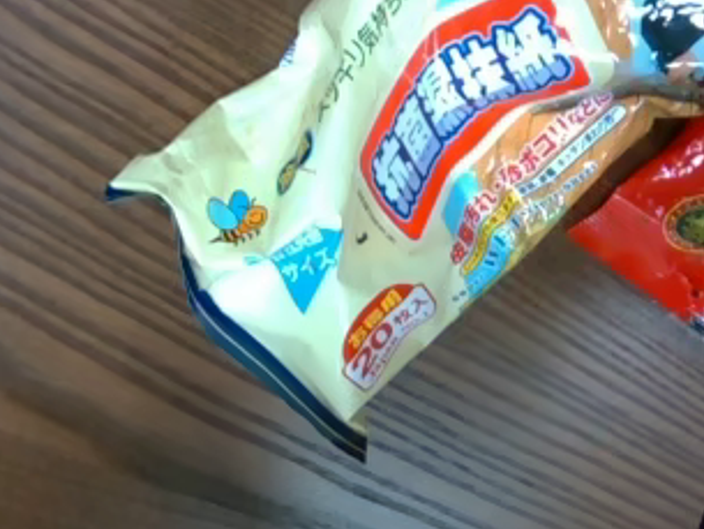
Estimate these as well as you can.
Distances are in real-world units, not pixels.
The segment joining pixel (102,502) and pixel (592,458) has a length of 21 cm.
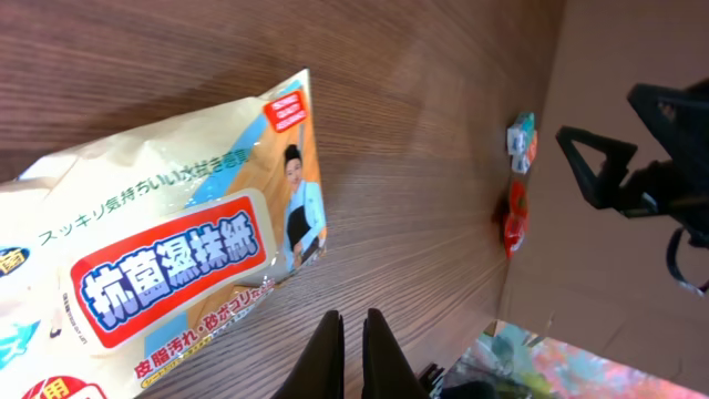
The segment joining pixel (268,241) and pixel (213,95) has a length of 8 cm.
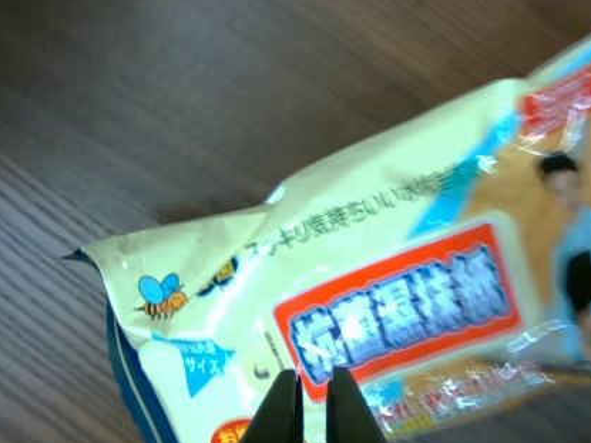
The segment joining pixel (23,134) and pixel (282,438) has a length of 19 cm.
